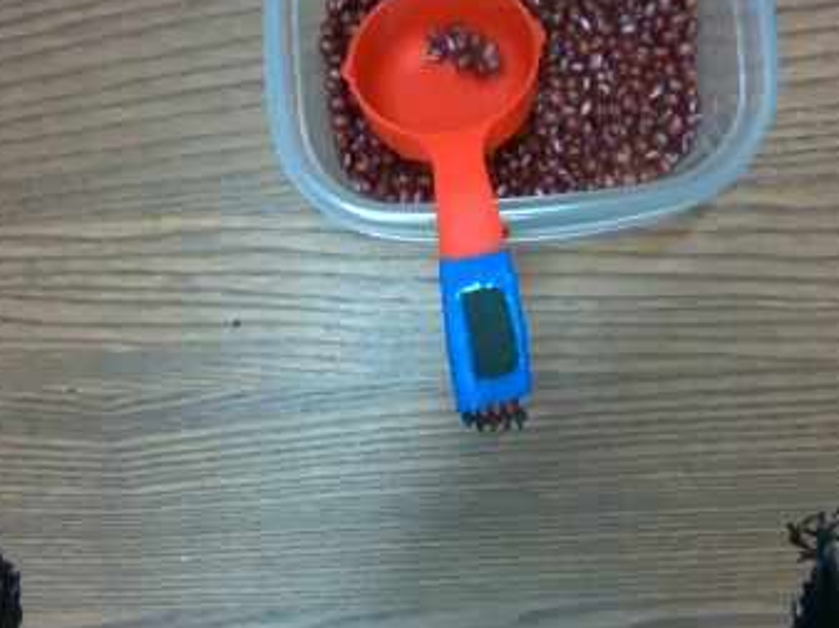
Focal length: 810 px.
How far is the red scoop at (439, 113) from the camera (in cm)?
28.0
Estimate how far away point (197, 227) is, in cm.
33.4
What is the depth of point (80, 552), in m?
0.34
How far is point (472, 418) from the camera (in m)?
0.24
